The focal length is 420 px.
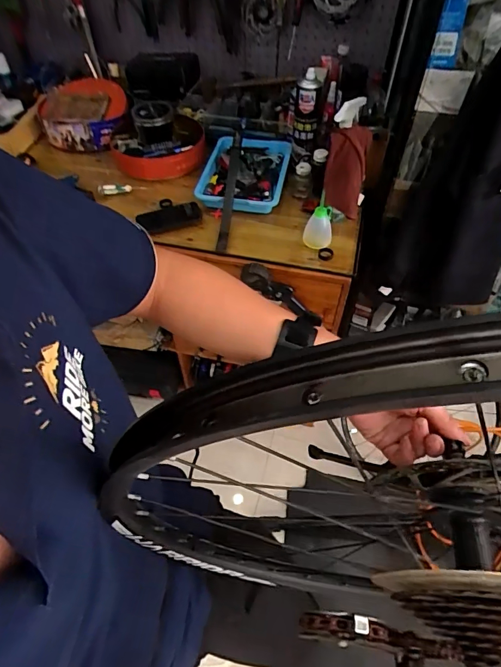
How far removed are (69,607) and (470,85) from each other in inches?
44.40

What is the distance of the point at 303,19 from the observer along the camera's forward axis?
128.9cm

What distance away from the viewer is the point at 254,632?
0.60 meters

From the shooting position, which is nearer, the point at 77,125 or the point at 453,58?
the point at 453,58

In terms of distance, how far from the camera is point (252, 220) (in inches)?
44.17

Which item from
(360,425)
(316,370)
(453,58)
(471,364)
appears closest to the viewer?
(471,364)

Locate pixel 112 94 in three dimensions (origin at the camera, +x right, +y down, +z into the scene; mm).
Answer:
(-441, -768, 1332)

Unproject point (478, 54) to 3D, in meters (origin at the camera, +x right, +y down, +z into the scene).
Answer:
(0.538, -0.660, 0.980)

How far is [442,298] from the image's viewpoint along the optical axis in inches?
52.31

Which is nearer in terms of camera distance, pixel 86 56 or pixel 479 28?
pixel 479 28

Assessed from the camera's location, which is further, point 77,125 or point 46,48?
point 46,48

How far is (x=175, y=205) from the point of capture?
1134 mm

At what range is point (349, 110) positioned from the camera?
42.85 inches

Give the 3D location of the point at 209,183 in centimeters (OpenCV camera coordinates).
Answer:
(-11.3, -41.2, 114.0)

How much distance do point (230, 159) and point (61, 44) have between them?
803mm

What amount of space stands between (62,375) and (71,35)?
5.233 ft

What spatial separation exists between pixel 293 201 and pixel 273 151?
8.51 inches

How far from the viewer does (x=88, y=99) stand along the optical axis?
1.30m

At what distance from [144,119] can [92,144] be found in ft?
0.60

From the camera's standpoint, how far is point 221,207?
1116mm

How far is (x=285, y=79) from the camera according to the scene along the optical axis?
1.33 m

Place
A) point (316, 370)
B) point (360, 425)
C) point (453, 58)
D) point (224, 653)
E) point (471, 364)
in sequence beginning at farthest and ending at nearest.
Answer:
point (453, 58) → point (224, 653) → point (360, 425) → point (316, 370) → point (471, 364)

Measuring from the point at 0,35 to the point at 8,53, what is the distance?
0.06 meters
